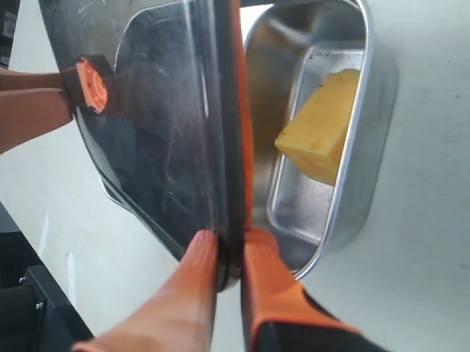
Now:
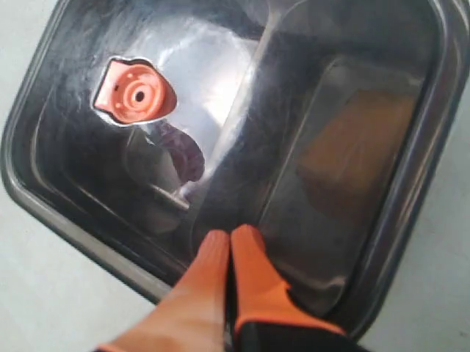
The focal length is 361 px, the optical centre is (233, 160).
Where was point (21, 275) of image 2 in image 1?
[118, 280]
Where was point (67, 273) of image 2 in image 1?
[151, 272]
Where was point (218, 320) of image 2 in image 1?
on the gripper
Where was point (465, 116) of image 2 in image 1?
[448, 76]
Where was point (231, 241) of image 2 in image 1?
on the gripper
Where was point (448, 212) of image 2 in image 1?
[446, 165]
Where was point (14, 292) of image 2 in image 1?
[115, 296]
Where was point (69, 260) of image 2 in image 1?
[151, 262]
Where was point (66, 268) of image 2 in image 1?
[150, 269]
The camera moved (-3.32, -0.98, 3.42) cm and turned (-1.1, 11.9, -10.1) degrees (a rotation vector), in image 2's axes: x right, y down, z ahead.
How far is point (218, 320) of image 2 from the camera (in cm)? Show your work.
Match in image 1: it moves with the camera, so can't triangulate
Estimated depth ≈ 6.9 cm
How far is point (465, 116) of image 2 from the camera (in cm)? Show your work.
Match in image 1: (448, 76)
Lens distortion: small
Without the rotation = (448, 76) rotated by (1.1, -11.9, 10.1) degrees = (368, 106)
Disparity in x = 368 - 465 = -97 px
Pixels from centre = 368 - 233 = 135 px
Depth = (focal length · move right - pixels from centre · move ahead) / disparity = (361 · (-3.32) - 135 · 3.42) / (-97) = (-1198.52 - 461.7) / (-97) = -1660.22 / (-97) = 17.1 cm
